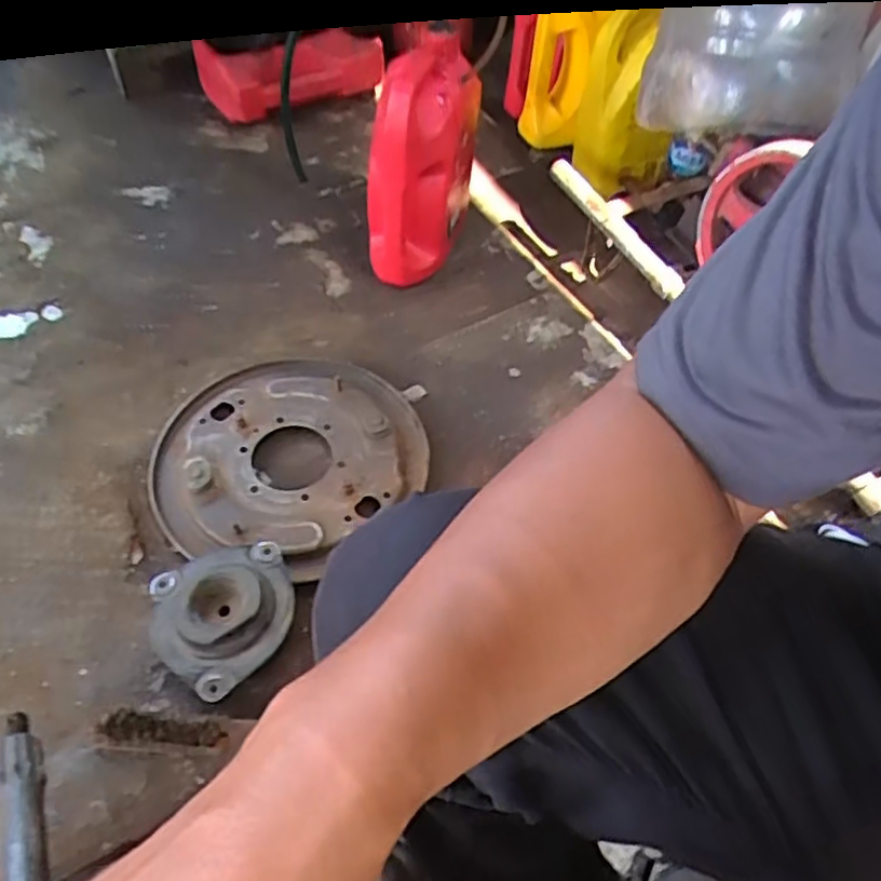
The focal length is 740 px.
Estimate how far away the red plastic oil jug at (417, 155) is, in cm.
100.4
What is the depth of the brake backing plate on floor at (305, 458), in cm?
86.0
